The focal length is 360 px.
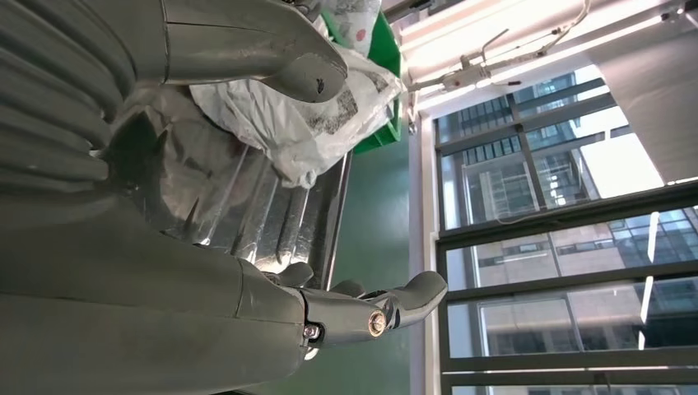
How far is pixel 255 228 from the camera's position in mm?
265

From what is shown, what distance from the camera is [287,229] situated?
11.69 inches

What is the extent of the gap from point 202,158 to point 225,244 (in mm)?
60

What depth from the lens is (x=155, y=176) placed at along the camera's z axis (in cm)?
20.5

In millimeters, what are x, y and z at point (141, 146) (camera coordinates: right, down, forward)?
(-118, -32, 202)

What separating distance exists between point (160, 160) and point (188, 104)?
47 mm

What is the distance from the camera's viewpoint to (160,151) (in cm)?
21.1

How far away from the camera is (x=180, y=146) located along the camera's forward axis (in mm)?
223

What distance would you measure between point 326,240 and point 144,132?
0.602 ft

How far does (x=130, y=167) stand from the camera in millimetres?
193

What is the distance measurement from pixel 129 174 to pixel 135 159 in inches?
0.40

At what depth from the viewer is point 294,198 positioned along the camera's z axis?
1.025 ft

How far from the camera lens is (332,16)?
0.523m

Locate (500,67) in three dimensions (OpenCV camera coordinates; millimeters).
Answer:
(939, -835, 2174)

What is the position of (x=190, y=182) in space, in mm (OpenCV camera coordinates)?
(-100, -13, 224)

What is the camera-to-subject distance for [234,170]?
25.9 centimetres
